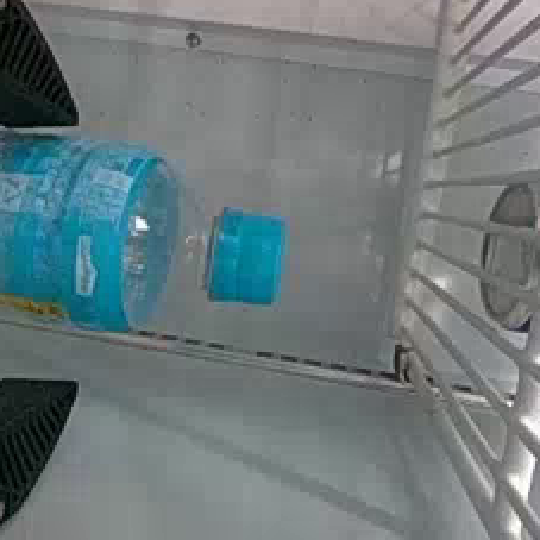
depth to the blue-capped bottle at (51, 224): 14.7 cm.
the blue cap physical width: 2.2 cm.
